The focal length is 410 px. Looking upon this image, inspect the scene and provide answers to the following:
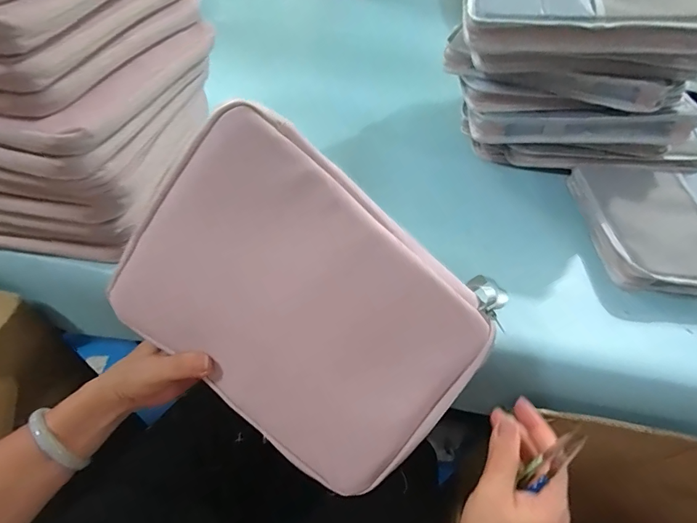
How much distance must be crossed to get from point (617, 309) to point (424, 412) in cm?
26.8

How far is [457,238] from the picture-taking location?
639 mm

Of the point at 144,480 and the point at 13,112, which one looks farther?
the point at 144,480

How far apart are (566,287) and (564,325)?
49mm

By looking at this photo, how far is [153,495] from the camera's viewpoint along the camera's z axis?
0.480 meters

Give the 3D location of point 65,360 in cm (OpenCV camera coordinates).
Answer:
(-36.9, 12.9, 52.8)

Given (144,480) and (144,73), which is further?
(144,480)

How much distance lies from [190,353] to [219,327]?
0.033 meters

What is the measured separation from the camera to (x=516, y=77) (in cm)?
54.1

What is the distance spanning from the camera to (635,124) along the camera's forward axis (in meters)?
0.531

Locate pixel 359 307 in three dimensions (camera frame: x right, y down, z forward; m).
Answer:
(0.009, 0.037, 0.330)

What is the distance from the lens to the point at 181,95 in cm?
47.9

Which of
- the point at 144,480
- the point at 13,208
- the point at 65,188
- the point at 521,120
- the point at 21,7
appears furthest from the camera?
the point at 521,120

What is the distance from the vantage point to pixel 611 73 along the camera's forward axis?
0.497 metres

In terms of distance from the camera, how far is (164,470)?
0.506m

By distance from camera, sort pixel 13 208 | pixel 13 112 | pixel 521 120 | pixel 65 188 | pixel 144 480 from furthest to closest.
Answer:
pixel 521 120, pixel 144 480, pixel 13 208, pixel 65 188, pixel 13 112

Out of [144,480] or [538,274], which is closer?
[144,480]

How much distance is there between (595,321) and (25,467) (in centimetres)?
55.8

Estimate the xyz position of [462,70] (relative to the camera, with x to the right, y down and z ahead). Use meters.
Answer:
(0.162, -0.272, 0.577)

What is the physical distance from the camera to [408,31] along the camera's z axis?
3.542 feet

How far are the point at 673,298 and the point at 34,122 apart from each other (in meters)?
0.653

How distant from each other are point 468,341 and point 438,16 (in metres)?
1.036

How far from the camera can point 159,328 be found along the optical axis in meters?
0.345
